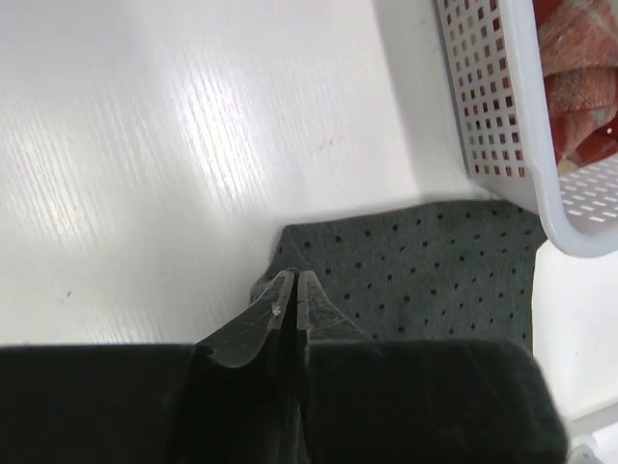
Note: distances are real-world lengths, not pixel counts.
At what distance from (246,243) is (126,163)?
0.09 m

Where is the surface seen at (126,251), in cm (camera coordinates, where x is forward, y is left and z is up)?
(23.1, 11.4, -0.9)

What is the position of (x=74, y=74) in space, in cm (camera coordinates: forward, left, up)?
(21.2, 13.4, 9.2)

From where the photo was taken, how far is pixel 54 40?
0.21 m

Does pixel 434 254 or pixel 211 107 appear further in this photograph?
pixel 434 254

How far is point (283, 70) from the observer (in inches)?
9.65

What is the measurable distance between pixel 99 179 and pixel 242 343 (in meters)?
0.19

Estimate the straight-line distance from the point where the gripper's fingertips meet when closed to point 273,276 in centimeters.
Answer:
11.0

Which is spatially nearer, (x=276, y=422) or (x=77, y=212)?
(x=276, y=422)

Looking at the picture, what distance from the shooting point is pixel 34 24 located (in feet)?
0.67

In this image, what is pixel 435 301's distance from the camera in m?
0.31

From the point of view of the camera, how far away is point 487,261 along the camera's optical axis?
314 millimetres

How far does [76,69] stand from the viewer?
212 millimetres

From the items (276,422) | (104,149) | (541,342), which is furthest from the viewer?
(541,342)

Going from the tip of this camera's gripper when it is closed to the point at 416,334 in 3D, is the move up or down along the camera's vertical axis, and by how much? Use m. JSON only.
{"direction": "down", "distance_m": 0.064}

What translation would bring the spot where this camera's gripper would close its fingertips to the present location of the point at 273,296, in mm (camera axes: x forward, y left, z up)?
(-37, 5, -1)

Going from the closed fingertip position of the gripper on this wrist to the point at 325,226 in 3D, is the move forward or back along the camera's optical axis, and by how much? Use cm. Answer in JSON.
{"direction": "forward", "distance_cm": 11.6}

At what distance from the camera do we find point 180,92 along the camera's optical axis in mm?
229

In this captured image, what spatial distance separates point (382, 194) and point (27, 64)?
22.9 centimetres

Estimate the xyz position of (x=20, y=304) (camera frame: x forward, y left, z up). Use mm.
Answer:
(218, 170, -39)

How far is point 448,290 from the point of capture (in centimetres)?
31.3

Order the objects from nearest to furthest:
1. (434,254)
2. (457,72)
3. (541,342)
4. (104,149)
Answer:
1. (104,149)
2. (457,72)
3. (434,254)
4. (541,342)

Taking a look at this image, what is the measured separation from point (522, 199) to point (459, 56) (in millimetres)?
107

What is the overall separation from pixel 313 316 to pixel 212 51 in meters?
0.20

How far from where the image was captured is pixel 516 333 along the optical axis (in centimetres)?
33.3

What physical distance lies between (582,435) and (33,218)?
1.589 ft
